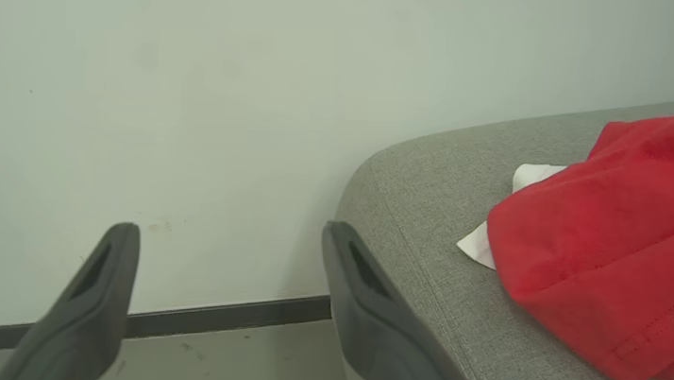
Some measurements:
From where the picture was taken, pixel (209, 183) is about 61.1 centimetres away.
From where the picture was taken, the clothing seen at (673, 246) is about 23.7 centimetres away.
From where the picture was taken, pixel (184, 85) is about 54.3 centimetres away.
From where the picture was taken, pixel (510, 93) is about 60.6 centimetres away.
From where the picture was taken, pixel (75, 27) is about 49.1 centimetres away.
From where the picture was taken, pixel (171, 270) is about 67.3 centimetres away.
